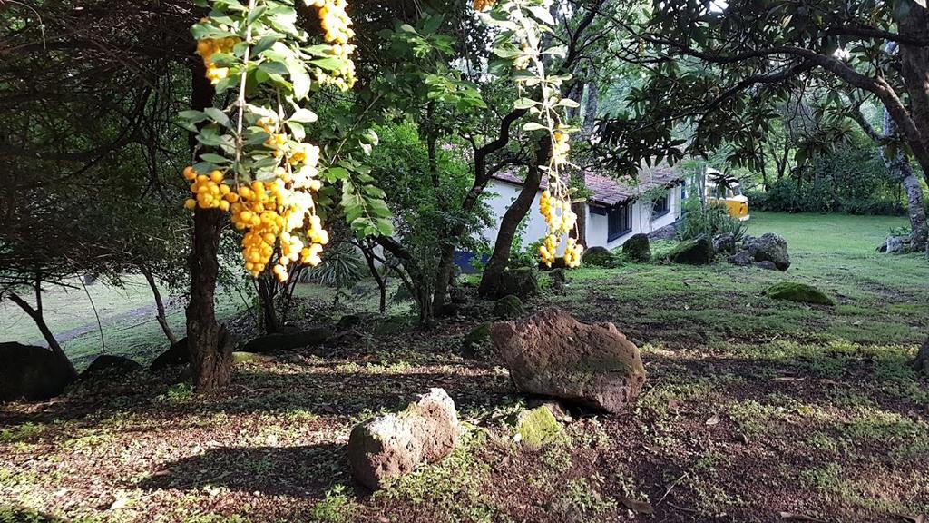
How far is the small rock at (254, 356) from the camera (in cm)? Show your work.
Edge pixels: (232, 359), (271, 358)
Actual size ≈ 30.6 cm
Size in the image = √((271 - 232)² + (359 - 358)²) = 39 px
Focal length ≈ 580 px
Distance = focal length · actual size / size in the image = 580 · 30.6 / 39 = 455.1 cm
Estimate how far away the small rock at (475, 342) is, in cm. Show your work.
Edge pixels: (477, 325), (477, 359)
Actual size ≈ 25.8 cm
Size in the image = 359 - 325 = 34 px
Distance = focal length · actual size / size in the image = 580 · 25.8 / 34 = 440.1 cm
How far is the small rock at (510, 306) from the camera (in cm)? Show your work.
Edge pixels: (493, 308), (524, 308)
Actual size ≈ 31.4 cm
Size in the image = 524 - 493 = 31 px
Distance = focal length · actual size / size in the image = 580 · 31.4 / 31 = 587.5 cm
